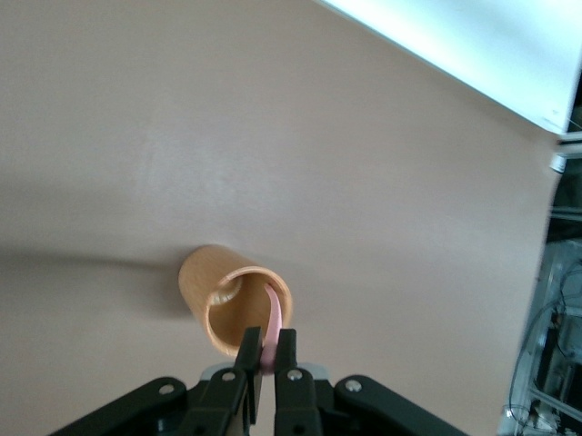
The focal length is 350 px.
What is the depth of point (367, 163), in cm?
48.8
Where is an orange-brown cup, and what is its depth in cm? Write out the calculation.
Location: (221, 283)
Edge pixels: (195, 316), (271, 270)
Span in pixels = √((271 - 195)² + (316 - 270)²) = 89 px
Real span ≈ 7.8 cm
Depth = focal length × real span / span in pixels = 350 × 7.8 / 89 = 30.7 cm
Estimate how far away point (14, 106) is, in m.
0.315
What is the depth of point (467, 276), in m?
0.604
